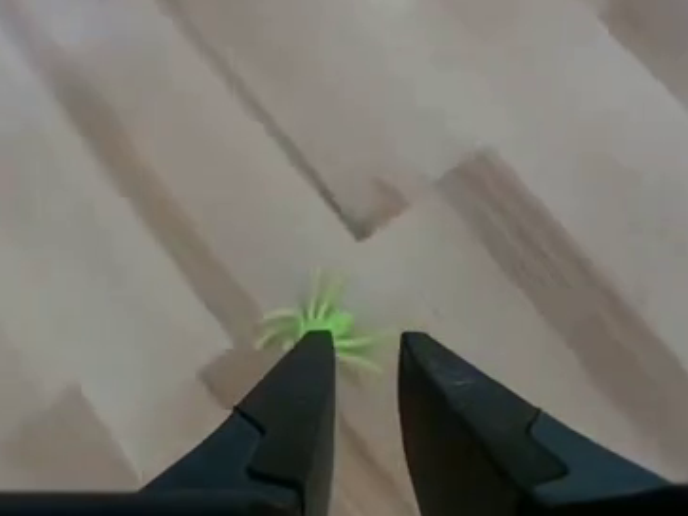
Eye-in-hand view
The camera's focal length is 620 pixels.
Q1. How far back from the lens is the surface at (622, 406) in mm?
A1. 154

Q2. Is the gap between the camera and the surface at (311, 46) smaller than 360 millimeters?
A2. Yes

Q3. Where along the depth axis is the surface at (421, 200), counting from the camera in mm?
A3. 166

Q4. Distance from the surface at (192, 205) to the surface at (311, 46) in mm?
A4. 56

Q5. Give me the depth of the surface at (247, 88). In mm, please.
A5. 175

